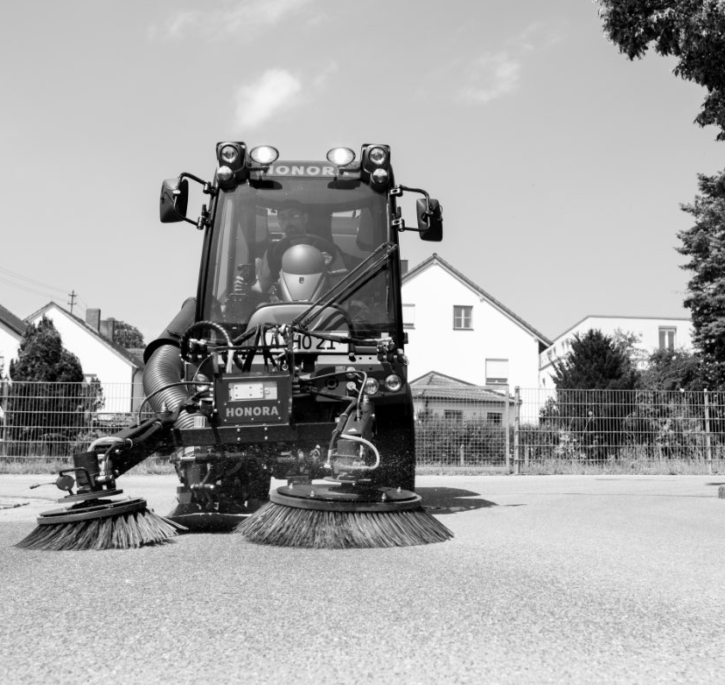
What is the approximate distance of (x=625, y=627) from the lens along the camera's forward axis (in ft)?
9.56

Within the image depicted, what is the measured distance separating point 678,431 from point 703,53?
8177 mm

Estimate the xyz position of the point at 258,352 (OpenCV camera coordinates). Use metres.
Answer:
(-0.70, 0.07, 5.90)

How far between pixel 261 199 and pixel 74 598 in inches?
166

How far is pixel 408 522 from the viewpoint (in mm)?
4864

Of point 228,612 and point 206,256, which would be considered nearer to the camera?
point 228,612

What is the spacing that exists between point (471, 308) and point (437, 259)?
298cm

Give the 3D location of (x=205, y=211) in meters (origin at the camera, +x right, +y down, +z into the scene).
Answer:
(-1.27, -1.06, 7.09)

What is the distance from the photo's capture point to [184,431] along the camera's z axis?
222 inches

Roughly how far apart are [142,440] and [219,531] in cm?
77

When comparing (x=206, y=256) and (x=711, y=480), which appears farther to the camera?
(x=711, y=480)

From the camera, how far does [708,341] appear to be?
102 ft

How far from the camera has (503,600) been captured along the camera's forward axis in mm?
3346

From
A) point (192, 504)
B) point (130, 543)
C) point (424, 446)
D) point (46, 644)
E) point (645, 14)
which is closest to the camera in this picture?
point (46, 644)

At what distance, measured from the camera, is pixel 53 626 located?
2910 mm

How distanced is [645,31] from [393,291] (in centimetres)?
712

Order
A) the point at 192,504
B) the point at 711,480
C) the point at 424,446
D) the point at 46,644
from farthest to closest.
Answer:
the point at 424,446 > the point at 711,480 > the point at 192,504 > the point at 46,644

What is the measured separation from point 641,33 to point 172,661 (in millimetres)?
11340

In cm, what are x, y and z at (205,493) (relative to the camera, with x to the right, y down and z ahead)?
(-112, 109, 625)

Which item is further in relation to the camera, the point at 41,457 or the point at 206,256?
the point at 41,457

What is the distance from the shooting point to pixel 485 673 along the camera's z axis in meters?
2.36

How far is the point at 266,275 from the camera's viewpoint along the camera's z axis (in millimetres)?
6817

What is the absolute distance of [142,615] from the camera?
308 cm
